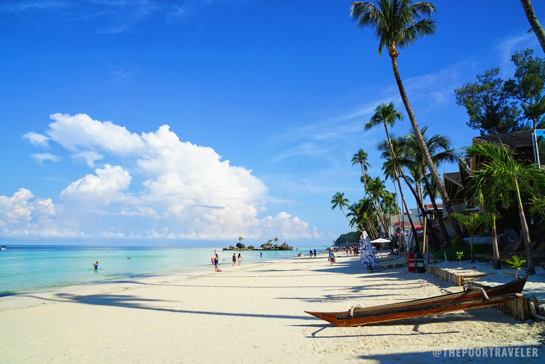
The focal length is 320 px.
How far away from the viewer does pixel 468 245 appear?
640 inches

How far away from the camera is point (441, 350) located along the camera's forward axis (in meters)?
5.47

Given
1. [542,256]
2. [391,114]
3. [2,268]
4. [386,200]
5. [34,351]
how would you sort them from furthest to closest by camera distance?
[386,200] > [2,268] > [391,114] > [542,256] > [34,351]

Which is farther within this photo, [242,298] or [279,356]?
[242,298]

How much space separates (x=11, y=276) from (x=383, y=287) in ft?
112

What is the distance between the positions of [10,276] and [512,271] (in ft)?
128

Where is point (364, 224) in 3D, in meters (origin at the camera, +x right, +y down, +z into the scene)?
(22.91, 10.53, 79.19)

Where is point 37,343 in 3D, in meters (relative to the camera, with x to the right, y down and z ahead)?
(-5.89, 4.04, 8.02)

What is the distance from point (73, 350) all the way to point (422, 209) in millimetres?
22928

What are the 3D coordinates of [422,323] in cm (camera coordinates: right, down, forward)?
(326, 308, 695)

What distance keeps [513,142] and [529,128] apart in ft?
73.9

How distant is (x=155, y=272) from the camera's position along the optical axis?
33.3 m

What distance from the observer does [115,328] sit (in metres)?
8.94

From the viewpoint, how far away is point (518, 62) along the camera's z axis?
33812 mm

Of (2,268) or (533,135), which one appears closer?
(533,135)

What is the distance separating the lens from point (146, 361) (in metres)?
6.05

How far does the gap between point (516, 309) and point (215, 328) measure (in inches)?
266

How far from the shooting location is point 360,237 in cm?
2234

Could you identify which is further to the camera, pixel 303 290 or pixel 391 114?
pixel 391 114

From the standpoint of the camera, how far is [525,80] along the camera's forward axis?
3247 cm

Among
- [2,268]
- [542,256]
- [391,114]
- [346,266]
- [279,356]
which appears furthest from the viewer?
[2,268]

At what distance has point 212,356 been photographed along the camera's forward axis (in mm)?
6055

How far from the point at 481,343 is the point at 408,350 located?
4.09ft
